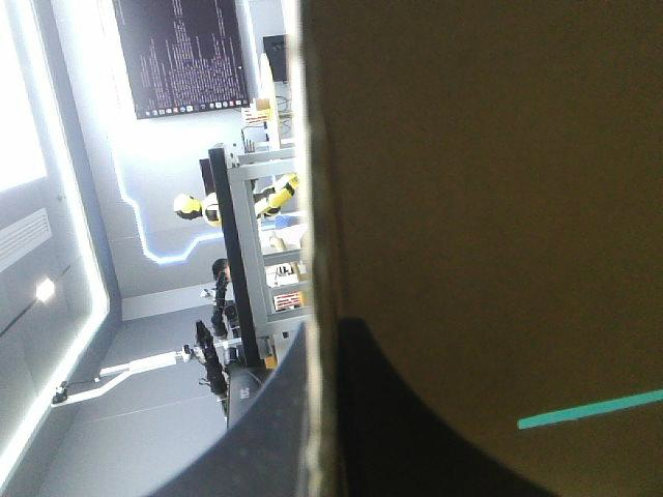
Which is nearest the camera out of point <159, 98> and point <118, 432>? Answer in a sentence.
Point <118, 432> is closer.

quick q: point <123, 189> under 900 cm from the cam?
yep

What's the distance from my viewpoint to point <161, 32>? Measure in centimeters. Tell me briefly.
About 439 cm.

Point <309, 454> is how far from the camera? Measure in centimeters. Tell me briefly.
Roughly 7 cm from the viewpoint.

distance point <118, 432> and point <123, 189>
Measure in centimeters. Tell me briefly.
Roughly 210 cm in a straight line.

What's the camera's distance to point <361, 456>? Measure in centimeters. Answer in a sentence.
I'd estimate 7 cm.

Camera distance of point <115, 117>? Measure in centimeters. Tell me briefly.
442 cm.

